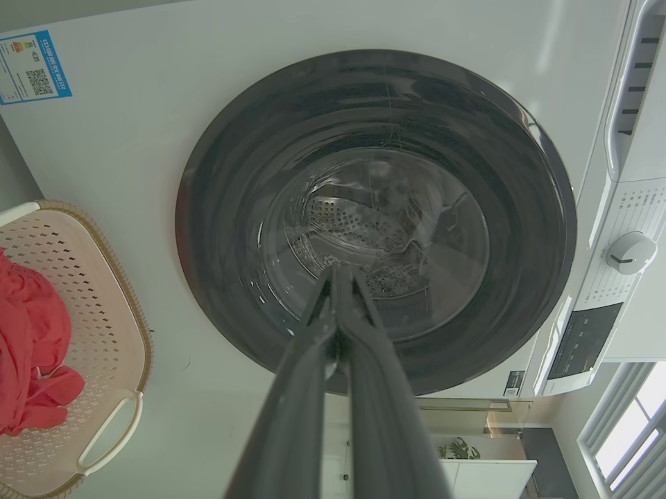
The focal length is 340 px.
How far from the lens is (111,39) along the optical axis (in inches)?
14.32

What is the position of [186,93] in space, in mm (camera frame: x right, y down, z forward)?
(-163, -174, 382)

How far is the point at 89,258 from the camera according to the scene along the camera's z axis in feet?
1.402

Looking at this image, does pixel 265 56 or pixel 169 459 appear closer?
pixel 265 56

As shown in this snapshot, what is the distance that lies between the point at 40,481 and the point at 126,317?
0.681 feet

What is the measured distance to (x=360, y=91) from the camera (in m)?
0.347

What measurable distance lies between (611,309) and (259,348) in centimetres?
54.1

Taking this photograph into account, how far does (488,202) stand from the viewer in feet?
1.272

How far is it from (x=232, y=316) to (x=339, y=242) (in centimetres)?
19.2

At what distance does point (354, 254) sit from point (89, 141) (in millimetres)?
374

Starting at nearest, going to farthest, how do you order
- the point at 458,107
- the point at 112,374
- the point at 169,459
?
the point at 458,107, the point at 112,374, the point at 169,459

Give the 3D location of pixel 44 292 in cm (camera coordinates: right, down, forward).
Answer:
(-36.6, 5.4, 41.7)

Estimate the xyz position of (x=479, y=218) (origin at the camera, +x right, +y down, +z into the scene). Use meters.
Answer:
(0.177, -0.037, 0.408)

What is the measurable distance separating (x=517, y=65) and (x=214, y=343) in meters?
0.574

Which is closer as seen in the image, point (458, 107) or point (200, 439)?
point (458, 107)

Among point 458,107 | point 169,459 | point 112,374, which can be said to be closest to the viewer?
point 458,107

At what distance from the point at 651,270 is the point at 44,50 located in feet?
2.714

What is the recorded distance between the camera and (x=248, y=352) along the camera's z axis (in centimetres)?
52.5

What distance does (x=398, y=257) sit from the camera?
0.490 meters

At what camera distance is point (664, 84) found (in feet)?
1.109

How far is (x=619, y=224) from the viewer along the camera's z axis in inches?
16.33

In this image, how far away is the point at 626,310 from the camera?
19.85 inches
